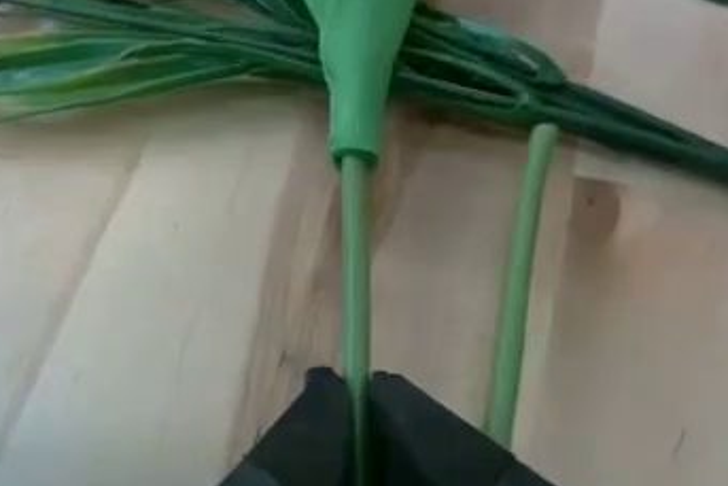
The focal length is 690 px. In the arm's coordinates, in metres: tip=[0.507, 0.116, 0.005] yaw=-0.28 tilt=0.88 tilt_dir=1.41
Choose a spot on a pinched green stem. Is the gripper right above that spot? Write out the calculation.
Pinched green stem: at (353, 274)
Spot straight below the gripper: (362, 408)
Offset right in the picture: about 0.001 m
Offset up in the picture: about 0.020 m
Picture right, in the arm's axes = (cos(yaw), sin(yaw)) = (cos(-0.28), sin(-0.28)) = (0.961, -0.276)
Picture up, in the arm's axes = (-sin(yaw), cos(yaw)) = (0.276, 0.961)
Move = offset right * picture right + offset up * picture up = 0.001 * (0.961, -0.276) + 0.020 * (0.276, 0.961) = (0.006, 0.019) m
Goal = tip + move = (0.507, 0.116) + (0.006, 0.019) = (0.513, 0.135) m
Length of the move = sqrt(0.006^2 + 0.019^2) = 0.01992 m
Lined up (within 0.02 m)? 0.01992 < 0.02, so yes
